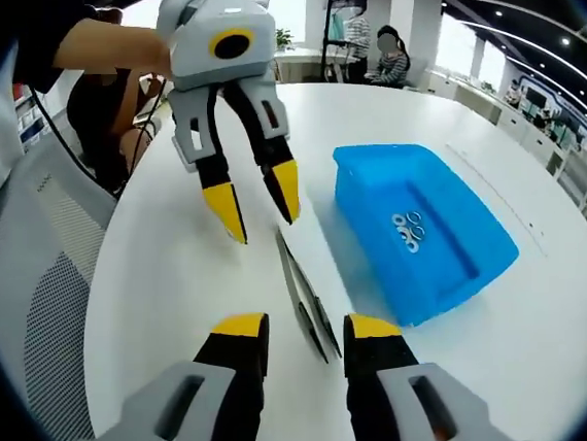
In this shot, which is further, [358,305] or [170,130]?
[170,130]

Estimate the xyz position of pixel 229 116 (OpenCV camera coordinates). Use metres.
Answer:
(-0.135, -0.211, 0.398)

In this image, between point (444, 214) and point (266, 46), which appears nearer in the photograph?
point (266, 46)

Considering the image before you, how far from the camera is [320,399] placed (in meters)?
0.102

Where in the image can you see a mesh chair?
[39, 307]

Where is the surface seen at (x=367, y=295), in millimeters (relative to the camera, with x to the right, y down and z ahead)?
(55, 57, 151)

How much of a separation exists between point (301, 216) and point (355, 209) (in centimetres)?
5.3

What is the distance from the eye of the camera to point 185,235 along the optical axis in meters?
0.192

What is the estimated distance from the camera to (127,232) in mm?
194

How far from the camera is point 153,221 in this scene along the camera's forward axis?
20.5cm

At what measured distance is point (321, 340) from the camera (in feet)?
0.427

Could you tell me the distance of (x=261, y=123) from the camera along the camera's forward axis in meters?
0.154

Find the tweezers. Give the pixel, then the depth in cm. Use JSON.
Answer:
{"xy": [302, 291], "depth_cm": 15.6}

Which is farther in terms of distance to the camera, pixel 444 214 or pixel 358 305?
pixel 444 214

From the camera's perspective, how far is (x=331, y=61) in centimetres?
165.1

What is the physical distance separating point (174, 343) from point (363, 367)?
134 millimetres

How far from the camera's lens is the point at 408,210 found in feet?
0.684

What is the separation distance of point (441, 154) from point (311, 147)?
234 mm

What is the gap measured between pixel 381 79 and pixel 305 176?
2009 millimetres
